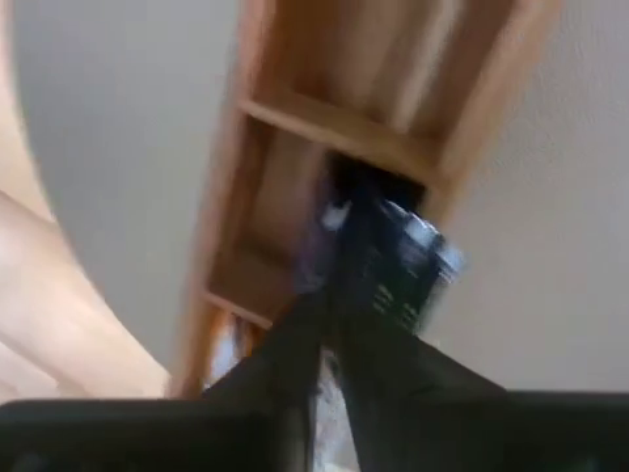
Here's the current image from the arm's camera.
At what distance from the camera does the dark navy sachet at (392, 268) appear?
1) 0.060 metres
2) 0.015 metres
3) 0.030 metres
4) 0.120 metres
4
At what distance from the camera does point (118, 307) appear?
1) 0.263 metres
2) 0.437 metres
1
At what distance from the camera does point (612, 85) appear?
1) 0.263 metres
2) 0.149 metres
2
